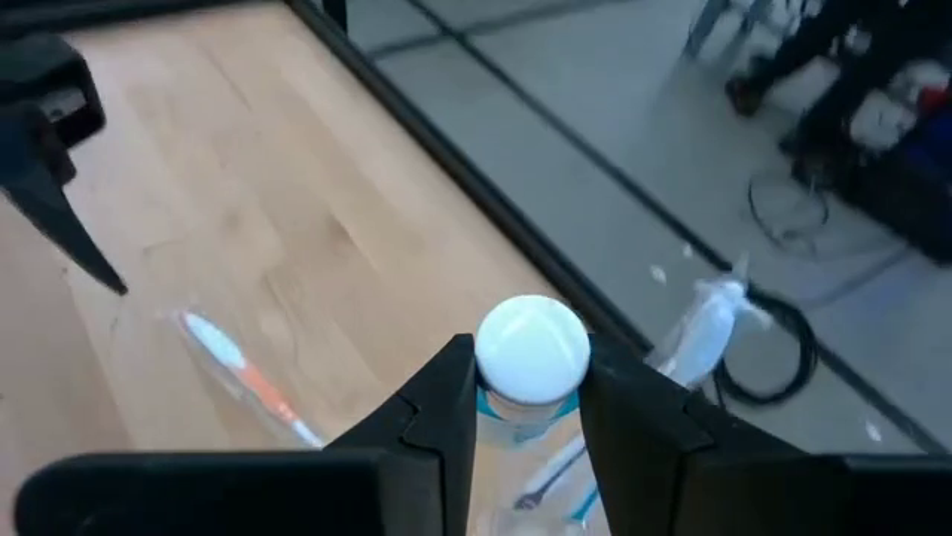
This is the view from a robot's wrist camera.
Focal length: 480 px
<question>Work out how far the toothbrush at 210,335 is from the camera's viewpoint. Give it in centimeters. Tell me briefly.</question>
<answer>Around 33.0 cm.</answer>
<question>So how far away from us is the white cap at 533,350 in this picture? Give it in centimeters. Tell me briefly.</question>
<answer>Approximately 9.3 cm.</answer>
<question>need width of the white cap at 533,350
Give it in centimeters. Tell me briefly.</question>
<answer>Approximately 2.2 cm.</answer>
